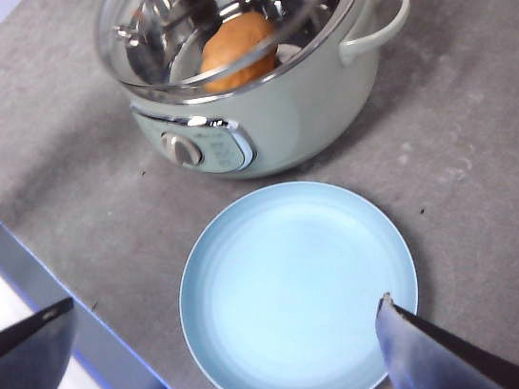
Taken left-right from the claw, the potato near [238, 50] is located 1.0 cm to the right.
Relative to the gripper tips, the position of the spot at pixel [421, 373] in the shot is lower.
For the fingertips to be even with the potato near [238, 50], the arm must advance 30.0 cm.
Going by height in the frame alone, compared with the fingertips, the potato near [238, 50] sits higher.
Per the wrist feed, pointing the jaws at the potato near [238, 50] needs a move up.
